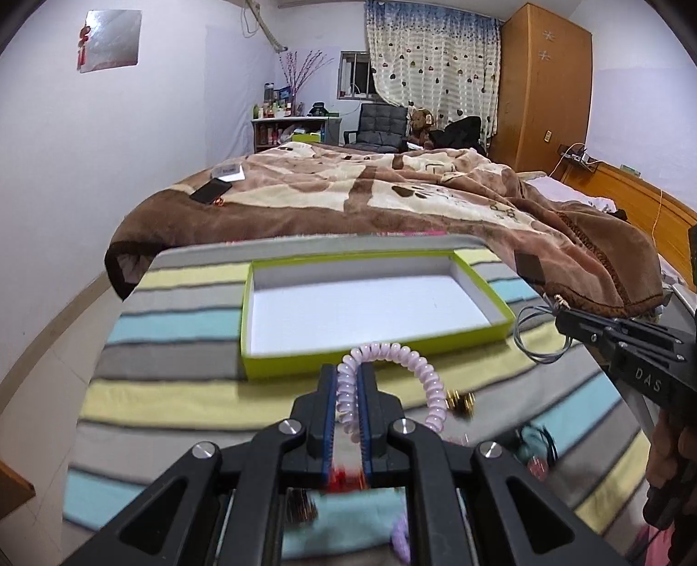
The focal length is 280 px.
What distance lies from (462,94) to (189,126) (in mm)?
2319

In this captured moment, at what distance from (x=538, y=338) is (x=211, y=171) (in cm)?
107.0

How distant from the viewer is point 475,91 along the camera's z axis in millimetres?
1976

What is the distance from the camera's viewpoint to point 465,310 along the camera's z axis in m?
0.33

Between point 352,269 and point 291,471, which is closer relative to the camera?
point 291,471

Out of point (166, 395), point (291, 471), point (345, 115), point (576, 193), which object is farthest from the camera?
point (345, 115)

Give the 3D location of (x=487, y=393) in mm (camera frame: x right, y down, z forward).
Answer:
(131, 102, 226)

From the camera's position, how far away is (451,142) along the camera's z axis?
2087 millimetres

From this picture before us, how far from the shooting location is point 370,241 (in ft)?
1.50

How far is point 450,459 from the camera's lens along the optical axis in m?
0.06

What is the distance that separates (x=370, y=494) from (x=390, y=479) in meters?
0.13

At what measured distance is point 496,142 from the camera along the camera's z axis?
6.732 feet

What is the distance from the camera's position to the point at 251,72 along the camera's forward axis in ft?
6.24

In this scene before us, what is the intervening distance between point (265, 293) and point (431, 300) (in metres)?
0.20

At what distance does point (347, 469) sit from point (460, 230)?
673 millimetres

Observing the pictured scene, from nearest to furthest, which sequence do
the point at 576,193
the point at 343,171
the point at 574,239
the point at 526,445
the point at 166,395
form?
the point at 526,445
the point at 166,395
the point at 574,239
the point at 343,171
the point at 576,193

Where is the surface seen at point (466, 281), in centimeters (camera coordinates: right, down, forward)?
(16.1, -0.3, 36.2)

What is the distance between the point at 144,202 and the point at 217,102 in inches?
61.22

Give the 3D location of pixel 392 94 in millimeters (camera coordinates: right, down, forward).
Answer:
(405, -1747, 2166)

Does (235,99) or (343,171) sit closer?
(343,171)

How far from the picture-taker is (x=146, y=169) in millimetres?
1240

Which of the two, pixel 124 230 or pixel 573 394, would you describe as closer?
pixel 573 394

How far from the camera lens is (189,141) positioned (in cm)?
153.1
